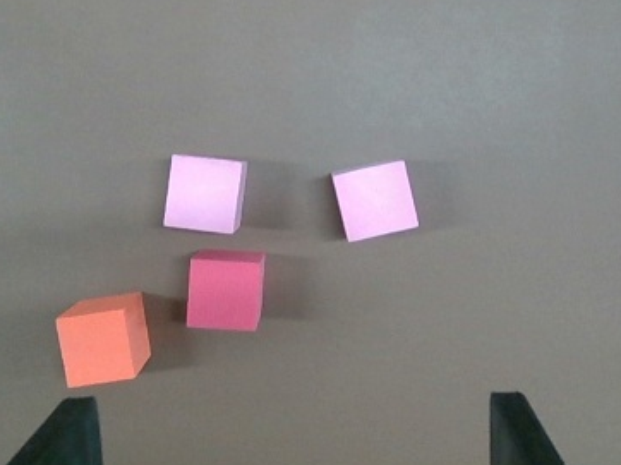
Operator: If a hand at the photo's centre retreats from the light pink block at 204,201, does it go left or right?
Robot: right
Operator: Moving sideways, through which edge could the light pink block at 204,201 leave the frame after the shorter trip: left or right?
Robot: left
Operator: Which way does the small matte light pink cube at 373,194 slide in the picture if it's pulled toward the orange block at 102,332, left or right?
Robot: left
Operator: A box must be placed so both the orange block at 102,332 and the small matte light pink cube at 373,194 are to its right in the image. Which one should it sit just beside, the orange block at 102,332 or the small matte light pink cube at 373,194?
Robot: the orange block
